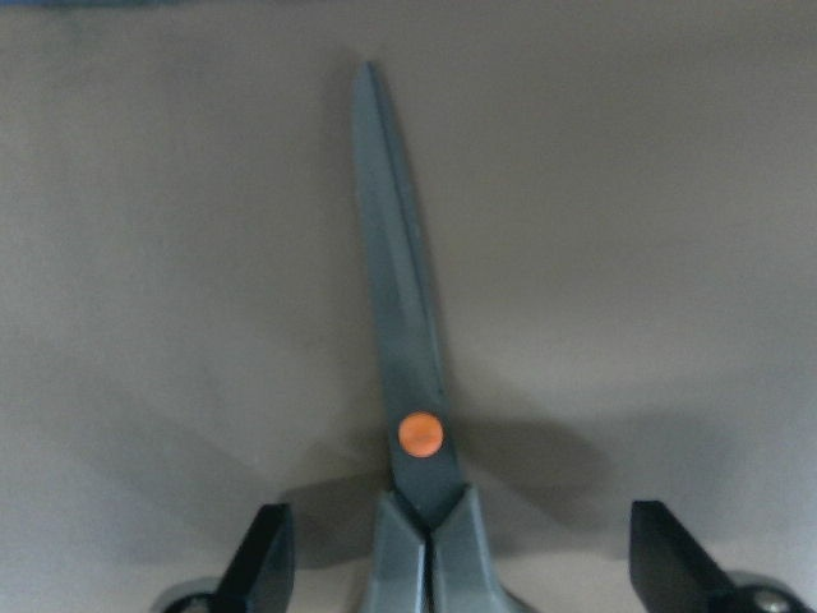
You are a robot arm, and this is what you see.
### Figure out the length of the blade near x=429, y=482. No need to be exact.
Maybe 0.10 metres.

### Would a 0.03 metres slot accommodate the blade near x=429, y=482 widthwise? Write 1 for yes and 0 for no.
1

